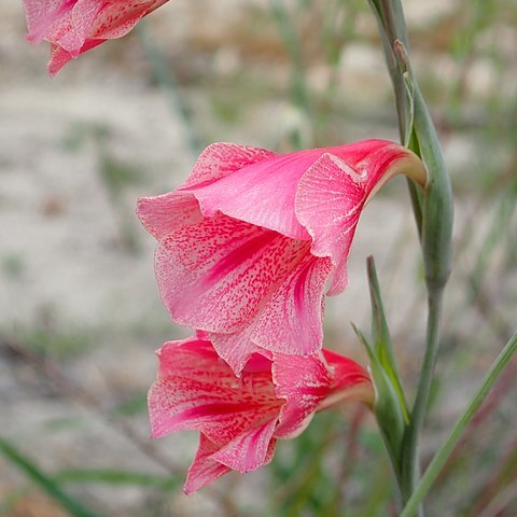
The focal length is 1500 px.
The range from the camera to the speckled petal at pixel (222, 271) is 35.9 centimetres.
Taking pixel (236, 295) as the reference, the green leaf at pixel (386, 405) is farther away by 5.4 centimetres.
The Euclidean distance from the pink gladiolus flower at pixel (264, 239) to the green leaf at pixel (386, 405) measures 7.5 centimetres.
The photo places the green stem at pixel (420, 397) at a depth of 40.8 centimetres.
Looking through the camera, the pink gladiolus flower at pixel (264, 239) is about 36.0 centimetres away.
